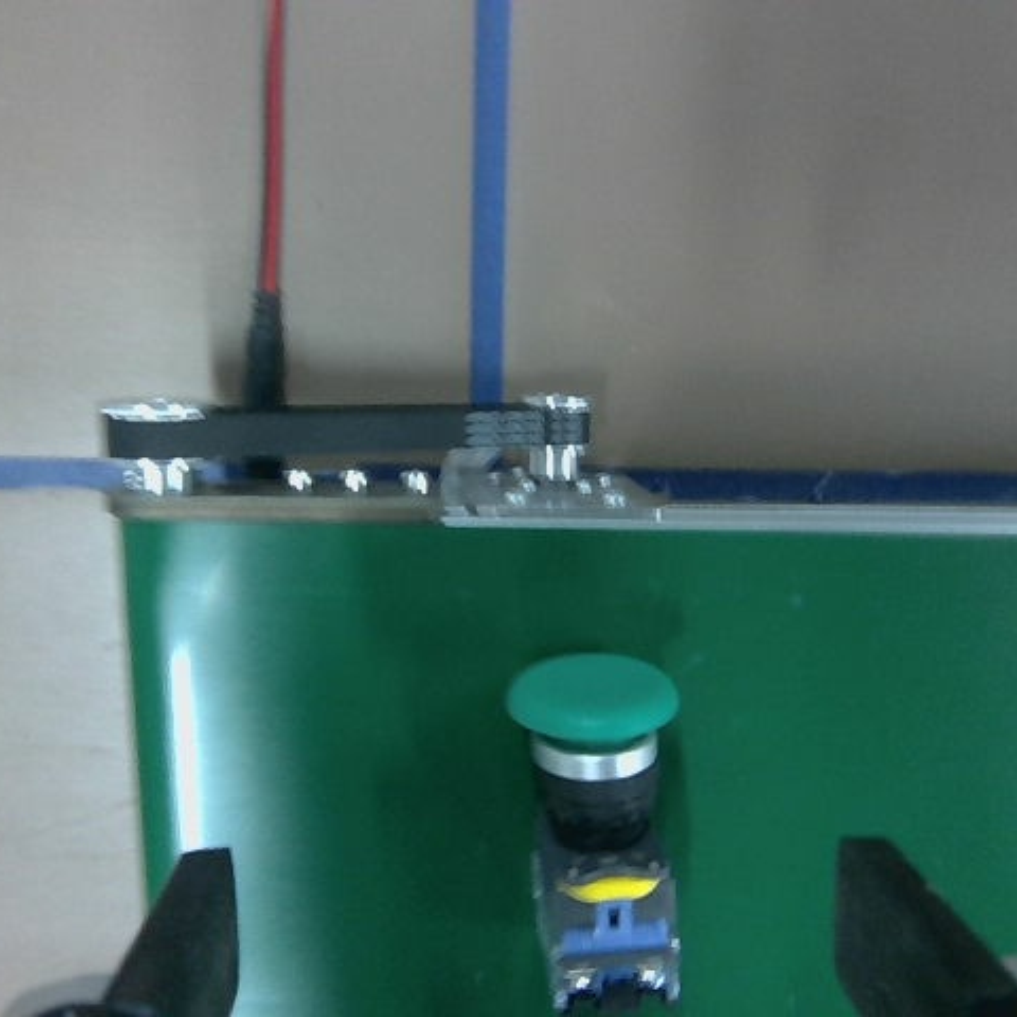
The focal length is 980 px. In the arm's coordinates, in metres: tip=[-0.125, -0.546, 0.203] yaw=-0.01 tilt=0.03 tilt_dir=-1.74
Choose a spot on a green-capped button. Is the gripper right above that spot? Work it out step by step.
Green-capped button: at (594, 700)
Going straight down, the gripper lands at: (504, 690)
Gap right in the picture ≈ 0.022 m
Gap up in the picture ≈ -0.001 m
Picture right, in the arm's axes = (cos(yaw), sin(yaw)) = (cos(-0.01), sin(-0.01)) = (1.000, -0.010)
Picture up, in the arm's axes = (-sin(yaw), cos(yaw)) = (0.010, 1.000)
Move = gap right × picture right + gap up × picture up = 0.022 × (1.000, -0.010) + (-0.001) × (0.010, 1.000) = (0.022, -0.001) m
New position = tip + move = (-0.125, -0.546) + (0.022, -0.001) = (-0.103, -0.547) m
Length of the move = √(0.022² + (-0.001)²) = 0.022 m
Lined up (within 0.02 m)? 0.022 ≥ 0.02, so no
